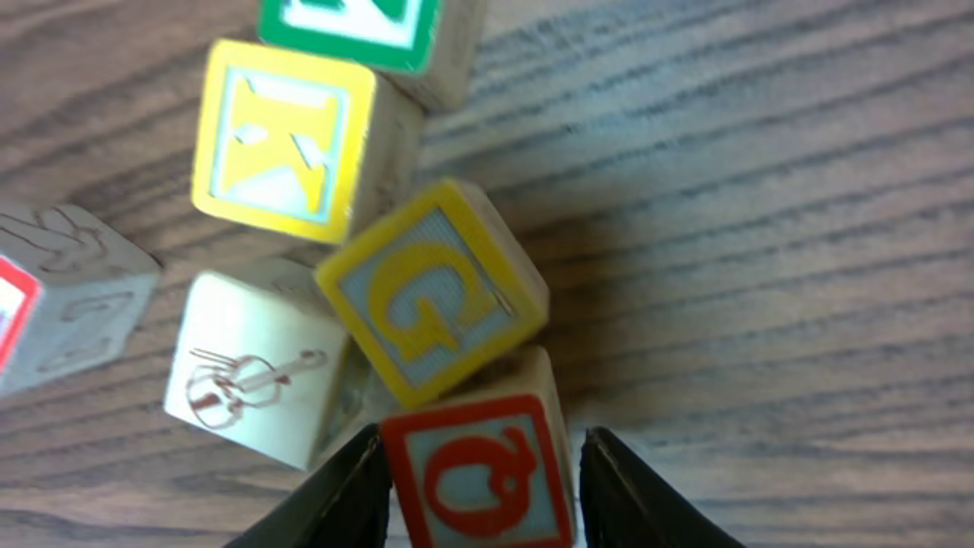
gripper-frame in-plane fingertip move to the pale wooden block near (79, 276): left 84 mm, up 28 mm
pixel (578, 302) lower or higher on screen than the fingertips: higher
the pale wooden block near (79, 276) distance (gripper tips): 91 mm
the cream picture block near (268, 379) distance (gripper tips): 42 mm
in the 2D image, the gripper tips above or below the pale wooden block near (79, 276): below
